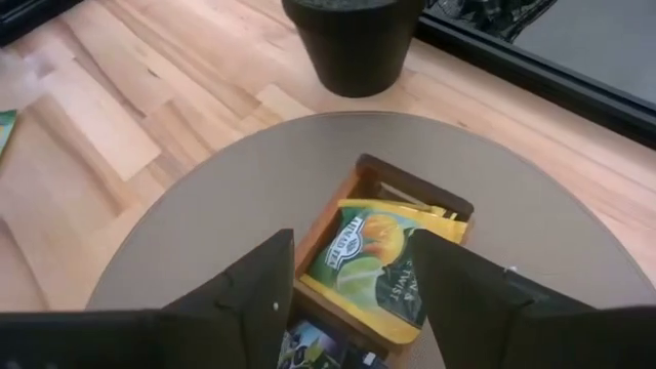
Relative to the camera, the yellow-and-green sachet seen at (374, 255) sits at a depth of 7.0 inches.
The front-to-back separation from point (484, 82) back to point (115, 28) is 4.1 inches.
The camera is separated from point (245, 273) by 2.8 inches.
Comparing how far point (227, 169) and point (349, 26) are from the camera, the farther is point (227, 169).
